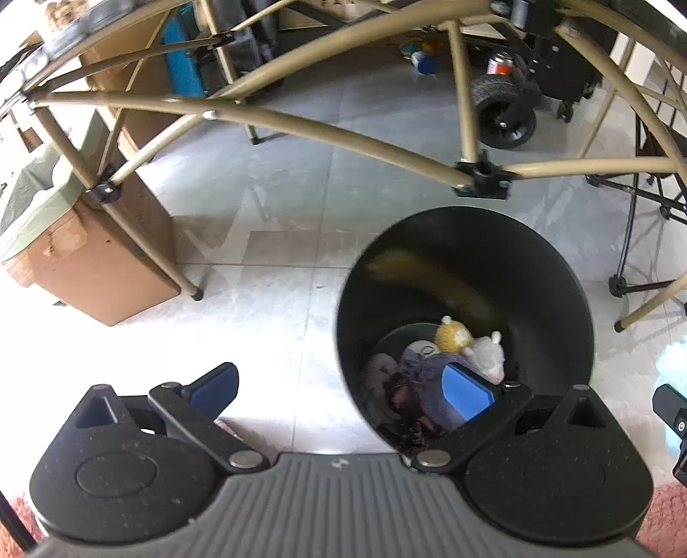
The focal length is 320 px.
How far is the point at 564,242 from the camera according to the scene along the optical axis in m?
0.54

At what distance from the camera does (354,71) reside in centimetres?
85.3

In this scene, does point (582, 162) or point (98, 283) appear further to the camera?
point (98, 283)

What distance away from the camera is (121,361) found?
0.52m

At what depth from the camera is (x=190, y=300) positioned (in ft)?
1.83

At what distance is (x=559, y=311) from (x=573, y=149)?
2.368 ft

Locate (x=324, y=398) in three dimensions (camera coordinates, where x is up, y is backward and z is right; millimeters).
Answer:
(-171, -468, -26)

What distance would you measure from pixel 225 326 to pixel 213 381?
45.1 centimetres

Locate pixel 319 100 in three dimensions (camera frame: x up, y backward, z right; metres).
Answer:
(0.519, -0.787, -0.062)

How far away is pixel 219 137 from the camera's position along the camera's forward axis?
2.497 ft

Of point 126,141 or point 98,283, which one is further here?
point 126,141

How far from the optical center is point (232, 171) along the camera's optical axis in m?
0.69

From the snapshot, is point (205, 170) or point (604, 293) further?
point (205, 170)

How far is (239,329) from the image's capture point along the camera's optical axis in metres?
0.53

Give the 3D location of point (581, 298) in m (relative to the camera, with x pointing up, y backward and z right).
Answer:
(-0.010, -0.219, 0.205)

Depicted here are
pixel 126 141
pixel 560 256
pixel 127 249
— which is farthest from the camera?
pixel 126 141

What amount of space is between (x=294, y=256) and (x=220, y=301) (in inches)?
6.28

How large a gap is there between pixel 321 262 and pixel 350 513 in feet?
1.74

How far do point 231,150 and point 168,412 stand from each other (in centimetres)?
79.2

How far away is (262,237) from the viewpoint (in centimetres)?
60.3

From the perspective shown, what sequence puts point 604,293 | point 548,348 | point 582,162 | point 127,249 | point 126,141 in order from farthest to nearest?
point 126,141 > point 604,293 > point 127,249 > point 548,348 > point 582,162

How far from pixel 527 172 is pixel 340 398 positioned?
392 mm

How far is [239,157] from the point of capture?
0.71 m
